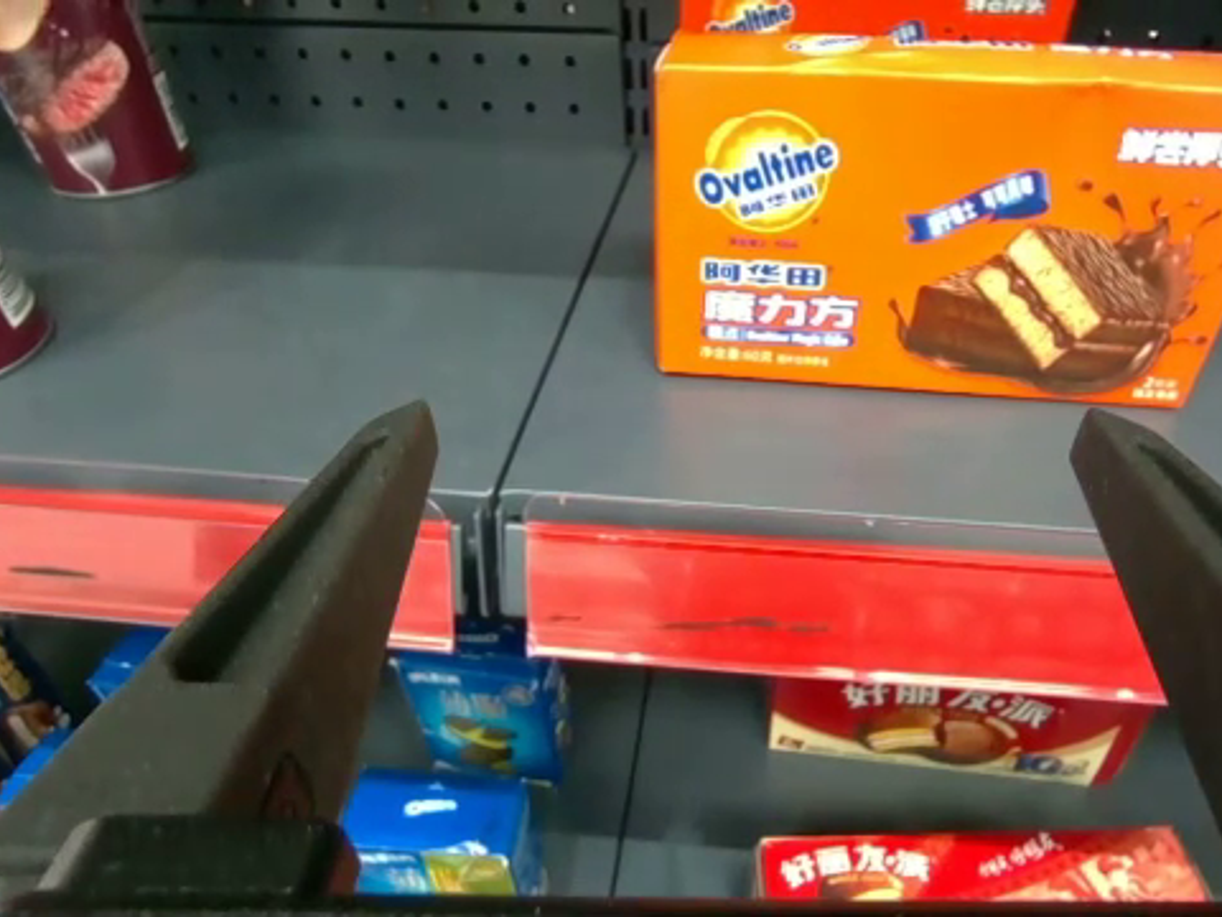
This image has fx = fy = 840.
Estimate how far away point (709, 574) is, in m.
0.24
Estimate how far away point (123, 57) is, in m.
0.38
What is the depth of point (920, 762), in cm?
62.8
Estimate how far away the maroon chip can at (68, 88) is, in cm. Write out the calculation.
Actual size ≈ 6.9 cm
Opposite edges: (10, 115), (149, 51)
Size in the image = sqrt((149 - 10)^2 + (115 - 51)^2) = 153 px
Distance from the camera = focal length * actual size / size in the image = 840 * 6.9 / 153 = 37.9 cm
